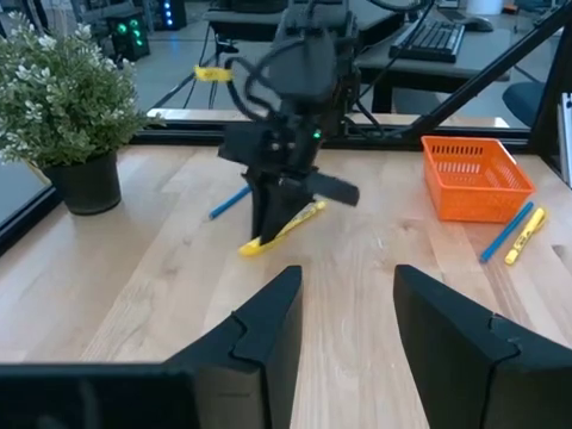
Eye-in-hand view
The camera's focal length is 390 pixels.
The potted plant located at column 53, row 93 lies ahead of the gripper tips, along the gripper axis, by 294 millimeters.
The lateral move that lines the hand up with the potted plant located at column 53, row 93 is 268 millimeters left.
